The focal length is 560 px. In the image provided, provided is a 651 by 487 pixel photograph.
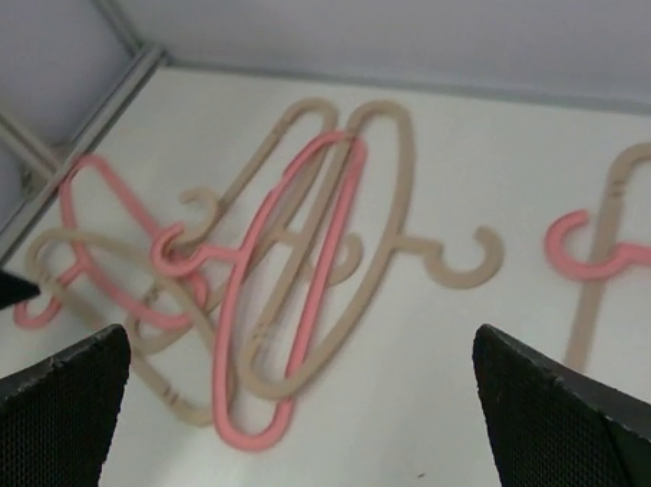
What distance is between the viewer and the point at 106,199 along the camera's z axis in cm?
82.9

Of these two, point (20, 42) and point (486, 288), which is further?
point (20, 42)

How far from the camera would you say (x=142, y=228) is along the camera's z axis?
0.768 metres

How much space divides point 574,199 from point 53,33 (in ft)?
2.633

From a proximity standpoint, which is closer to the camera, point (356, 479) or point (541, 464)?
point (541, 464)

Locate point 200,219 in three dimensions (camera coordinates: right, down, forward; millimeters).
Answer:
(-168, -31, 749)

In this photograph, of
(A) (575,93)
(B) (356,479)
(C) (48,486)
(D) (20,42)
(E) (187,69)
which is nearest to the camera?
(C) (48,486)

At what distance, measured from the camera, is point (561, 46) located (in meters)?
0.643

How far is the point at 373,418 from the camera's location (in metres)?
0.530

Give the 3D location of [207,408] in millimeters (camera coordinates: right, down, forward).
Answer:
(-124, 174, 583)

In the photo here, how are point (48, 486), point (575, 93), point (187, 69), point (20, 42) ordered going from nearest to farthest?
point (48, 486)
point (575, 93)
point (20, 42)
point (187, 69)

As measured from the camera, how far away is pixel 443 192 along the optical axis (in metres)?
0.652

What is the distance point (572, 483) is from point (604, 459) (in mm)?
12

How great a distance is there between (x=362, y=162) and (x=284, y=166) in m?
0.109

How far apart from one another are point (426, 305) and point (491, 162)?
0.195 m

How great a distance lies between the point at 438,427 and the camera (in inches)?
20.00

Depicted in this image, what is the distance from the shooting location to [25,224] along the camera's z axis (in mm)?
844

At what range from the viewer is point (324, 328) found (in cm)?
60.0

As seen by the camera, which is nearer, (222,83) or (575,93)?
(575,93)

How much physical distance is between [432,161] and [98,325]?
1.512 feet

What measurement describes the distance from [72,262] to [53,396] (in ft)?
2.426

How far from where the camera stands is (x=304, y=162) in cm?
73.1

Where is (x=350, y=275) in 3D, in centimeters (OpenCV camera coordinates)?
(2.8, 3.6, 62.7)
